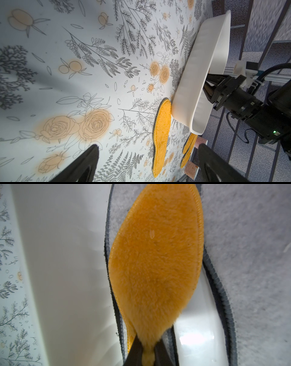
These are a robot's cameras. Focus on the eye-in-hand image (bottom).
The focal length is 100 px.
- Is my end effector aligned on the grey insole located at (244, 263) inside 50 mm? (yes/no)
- no
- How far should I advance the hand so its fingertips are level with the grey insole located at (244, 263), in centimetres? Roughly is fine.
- 2 cm.
